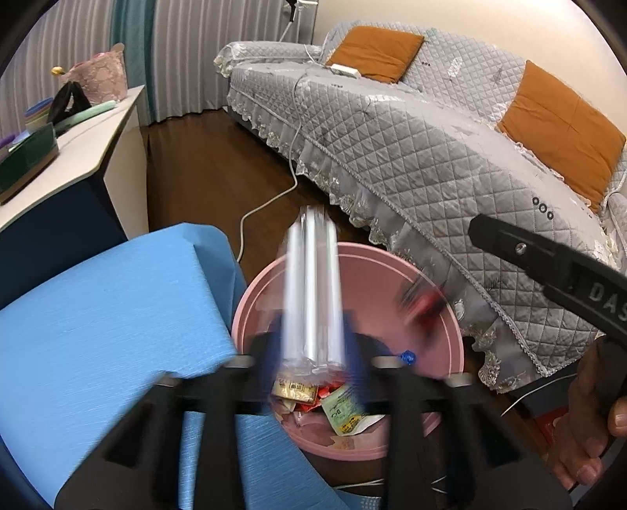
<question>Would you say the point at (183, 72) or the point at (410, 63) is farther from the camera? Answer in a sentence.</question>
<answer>For the point at (183, 72) versus the point at (410, 63), the deeper object is the point at (183, 72).</answer>
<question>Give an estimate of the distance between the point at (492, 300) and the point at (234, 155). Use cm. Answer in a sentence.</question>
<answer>The point at (234, 155) lies at a distance from the point at (492, 300) of about 116.5 cm.</answer>
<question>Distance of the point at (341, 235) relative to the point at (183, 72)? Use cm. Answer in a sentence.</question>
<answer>From the point at (183, 72) to the point at (341, 235) it is 182.2 cm.</answer>
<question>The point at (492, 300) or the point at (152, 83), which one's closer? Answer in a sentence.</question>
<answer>Comparing the point at (152, 83) and the point at (492, 300), the smaller distance from the camera belongs to the point at (492, 300).</answer>
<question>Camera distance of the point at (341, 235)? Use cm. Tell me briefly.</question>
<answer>The depth of the point at (341, 235) is 73.6 cm.</answer>
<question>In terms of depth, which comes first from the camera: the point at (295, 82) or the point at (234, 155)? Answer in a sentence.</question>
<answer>Of the point at (295, 82) and the point at (234, 155), the camera is closer to the point at (295, 82).</answer>
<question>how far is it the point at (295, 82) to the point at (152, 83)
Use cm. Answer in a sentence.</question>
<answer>The segment joining the point at (295, 82) and the point at (152, 83) has a length of 144.2 cm.</answer>
